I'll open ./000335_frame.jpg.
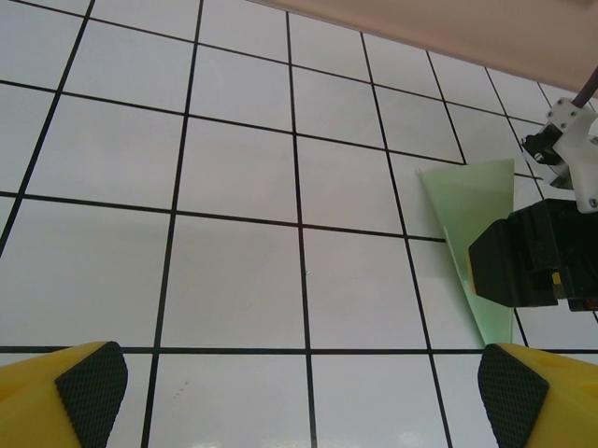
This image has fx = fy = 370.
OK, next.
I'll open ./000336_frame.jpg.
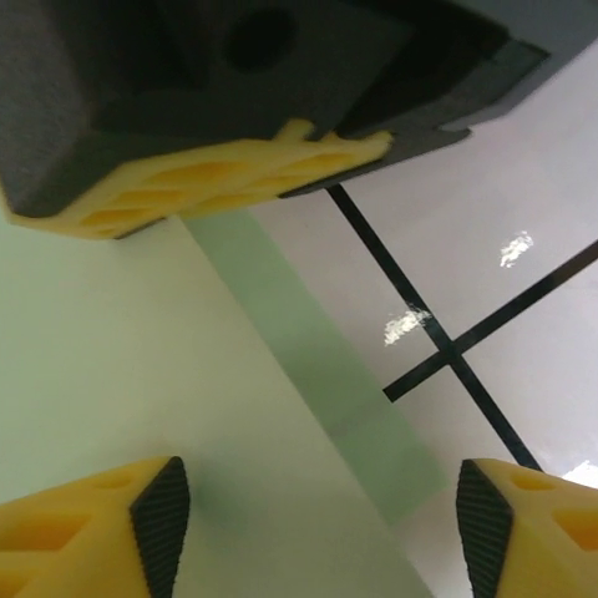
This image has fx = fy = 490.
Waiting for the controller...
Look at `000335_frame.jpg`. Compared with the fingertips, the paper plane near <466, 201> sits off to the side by 168 mm to the right.
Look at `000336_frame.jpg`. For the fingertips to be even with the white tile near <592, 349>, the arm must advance 34 mm.
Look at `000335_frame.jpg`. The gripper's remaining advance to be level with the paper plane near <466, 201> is 275 mm.
